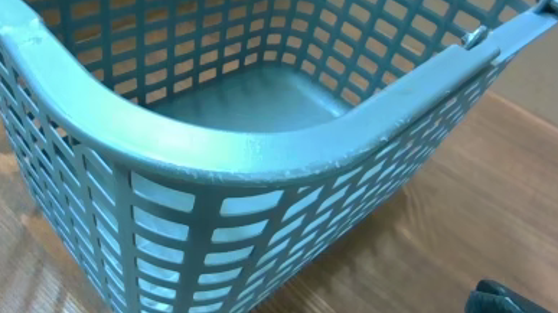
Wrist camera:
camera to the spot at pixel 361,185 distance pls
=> 282 millimeters
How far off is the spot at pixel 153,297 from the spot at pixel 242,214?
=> 101 millimeters
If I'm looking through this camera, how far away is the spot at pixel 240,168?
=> 124 millimeters
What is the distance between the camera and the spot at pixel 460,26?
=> 462 millimeters
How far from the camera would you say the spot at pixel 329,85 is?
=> 587 millimeters
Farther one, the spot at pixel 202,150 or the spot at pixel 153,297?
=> the spot at pixel 153,297
